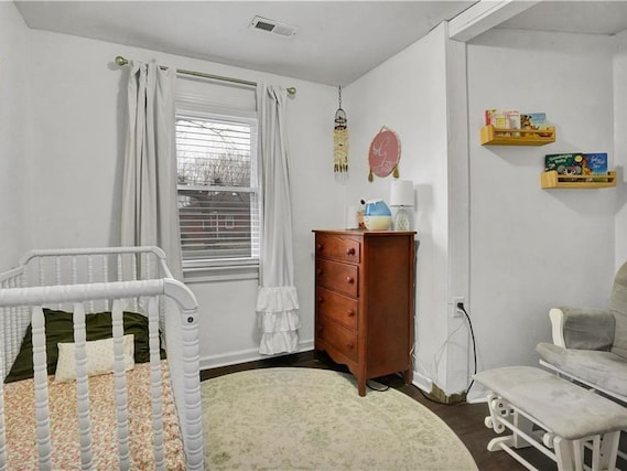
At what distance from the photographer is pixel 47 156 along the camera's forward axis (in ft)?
7.01

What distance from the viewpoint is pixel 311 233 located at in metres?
3.02

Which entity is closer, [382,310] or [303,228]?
[382,310]

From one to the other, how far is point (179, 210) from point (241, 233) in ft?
1.73

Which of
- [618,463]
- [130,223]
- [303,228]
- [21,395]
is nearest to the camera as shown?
[21,395]

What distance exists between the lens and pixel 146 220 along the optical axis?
223 cm

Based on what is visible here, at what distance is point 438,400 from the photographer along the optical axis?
2.20 m

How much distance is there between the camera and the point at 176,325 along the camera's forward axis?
3.38 feet

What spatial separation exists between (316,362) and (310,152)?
5.73 ft

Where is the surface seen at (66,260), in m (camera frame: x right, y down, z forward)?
(-1.60, 0.16, 2.17)

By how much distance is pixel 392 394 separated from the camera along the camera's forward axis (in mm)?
2261

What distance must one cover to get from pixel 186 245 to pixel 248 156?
88cm

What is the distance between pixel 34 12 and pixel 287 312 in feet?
8.14

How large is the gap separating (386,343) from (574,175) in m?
1.60

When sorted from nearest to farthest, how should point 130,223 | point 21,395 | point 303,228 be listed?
point 21,395 < point 130,223 < point 303,228

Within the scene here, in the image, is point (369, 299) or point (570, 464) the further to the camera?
point (369, 299)

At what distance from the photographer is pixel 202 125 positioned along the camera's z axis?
2.64 meters

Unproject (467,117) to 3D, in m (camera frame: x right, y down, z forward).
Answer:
(0.96, -0.74, 2.21)

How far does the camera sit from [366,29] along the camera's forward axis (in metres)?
2.22

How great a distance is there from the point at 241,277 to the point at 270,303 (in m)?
0.32

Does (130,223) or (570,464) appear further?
(130,223)

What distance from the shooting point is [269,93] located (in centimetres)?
271

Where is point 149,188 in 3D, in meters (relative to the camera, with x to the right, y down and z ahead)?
(-1.09, -0.32, 2.25)
